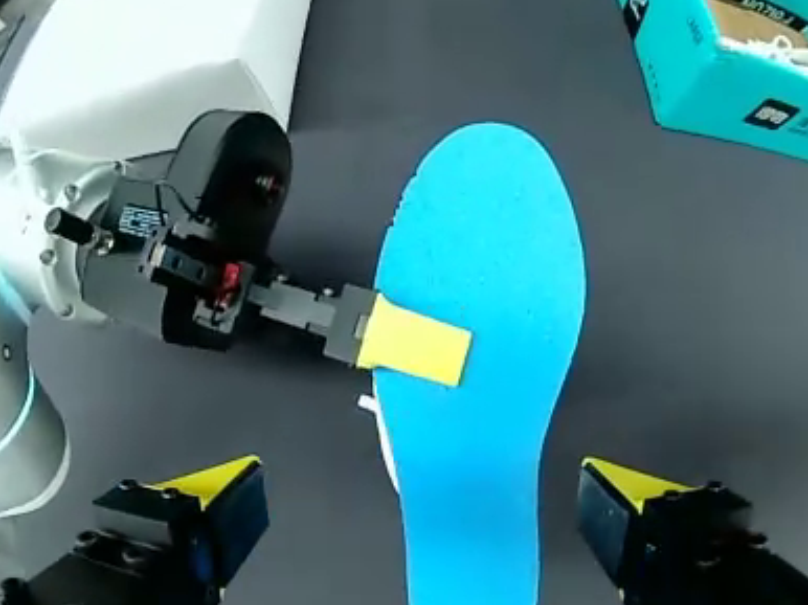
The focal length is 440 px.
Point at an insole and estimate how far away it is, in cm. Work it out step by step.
Location: (497, 335)
Edges: (374, 378), (556, 407)
Span in the image = √((556 - 374)² + (407 - 378)²) = 184 px
Physical span ≈ 6.9 cm
Depth = focal length · physical span / span in the image = 440 · 6.9 / 184 = 16.5 cm
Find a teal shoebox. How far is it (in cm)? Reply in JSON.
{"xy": [750, 24], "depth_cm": 43.4}
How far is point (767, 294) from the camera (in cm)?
38.4
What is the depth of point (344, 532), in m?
0.374
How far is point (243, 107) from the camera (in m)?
0.371
